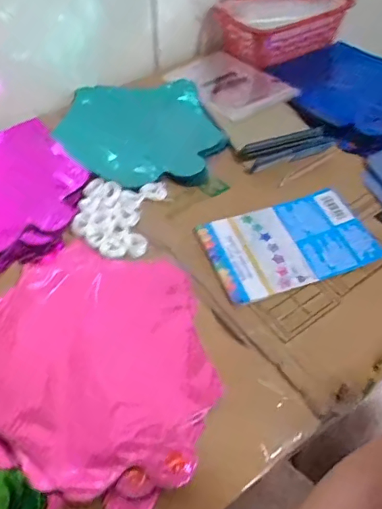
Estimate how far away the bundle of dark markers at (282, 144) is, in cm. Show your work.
Edge pixels: (236, 155), (325, 131)
Actual size ≈ 12.4 cm
Size in the image = sqrt((325 - 236)^2 + (155 - 131)^2) = 92 px
Focal length ≈ 500 px
Depth = focal length * actual size / size in the image = 500 * 12.4 / 92 = 67.4 cm
